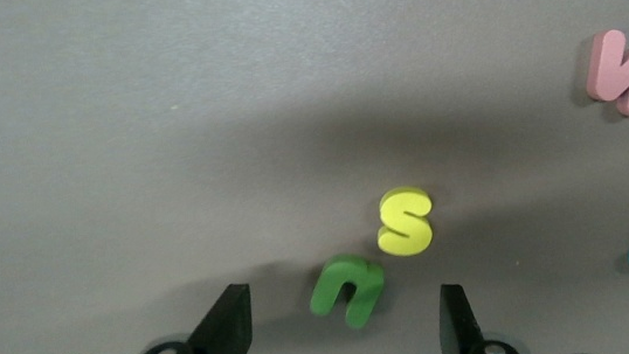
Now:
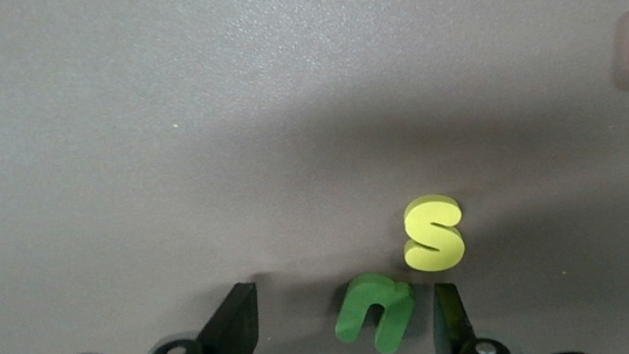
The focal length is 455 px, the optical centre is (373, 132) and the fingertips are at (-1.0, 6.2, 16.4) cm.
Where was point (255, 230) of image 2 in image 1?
[242, 210]
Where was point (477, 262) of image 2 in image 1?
[442, 249]
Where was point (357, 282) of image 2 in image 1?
[332, 261]
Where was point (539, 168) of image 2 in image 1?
[502, 170]
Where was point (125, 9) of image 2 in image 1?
out of view
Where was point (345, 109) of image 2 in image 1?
[333, 104]
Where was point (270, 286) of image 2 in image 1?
[252, 262]
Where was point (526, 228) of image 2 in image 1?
[487, 221]
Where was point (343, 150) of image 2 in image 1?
[328, 141]
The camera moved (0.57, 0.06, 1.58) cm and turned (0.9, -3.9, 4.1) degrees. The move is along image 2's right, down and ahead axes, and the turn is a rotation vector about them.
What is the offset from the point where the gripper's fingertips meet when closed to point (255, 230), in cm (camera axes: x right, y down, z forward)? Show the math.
Same point in image 1: (242, 210)
Lens distortion: small
With the camera's turn undone = (242, 210) rotated by (-0.9, 3.9, -4.1) degrees = (281, 224)
Disparity in x = 281 - 255 = 26 px
Pixels from centre = 281 - 373 = -92 px
Depth = (focal length · move right - pixels from centre · move ahead) / disparity = (455 · 0.57 - (-92) · 1.58) / 26 = (259.35 - (-145.36)) / 26 = 404.71 / 26 = 15.6 cm
Right of the camera = (x - centre x) · depth / focal length = (255 - 373) · 15.6 / 455 = -4.0 cm
Down from the camera = (y - centre y) · depth / focal length = (230 - 132) · 15.6 / 455 = 3.4 cm
From the fingertips = (right, down, depth) - fingertips = (-4.0, 3.4, 15.6) - (-1.0, 6.2, 16.4) = (-3.0, -2.8, -0.8) cm
If I closed now, would that point be between the fingertips? no
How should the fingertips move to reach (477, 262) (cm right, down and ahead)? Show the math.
Same point in image 1: (442, 249)
Lens distortion: small
With the camera's turn undone = (442, 249) rotated by (-0.9, 3.9, -4.1) degrees = (483, 252)
Disparity in y = 252 - 262 = -10 px
Pixels from centre = 252 - 132 = 120 px
Depth = (focal length · move down - pixels from centre · move ahead) / disparity = (455 · 0.06 - 120 · 1.58) / (-10) = (27.3 - 189.6) / (-10) = -162.3 / (-10) = 16.2 cm
Right of the camera = (x - centre x) · depth / focal length = (477 - 373) · 16.2 / 455 = 3.7 cm
Down from the camera = (y - centre y) · depth / focal length = (262 - 132) · 16.2 / 455 = 4.6 cm
From the fingertips = (right, down, depth) - fingertips = (3.7, 4.6, 16.2) - (-1.0, 6.2, 16.4) = (4.7, -1.6, -0.2) cm
If I closed now, would that point be between the fingertips? maybe
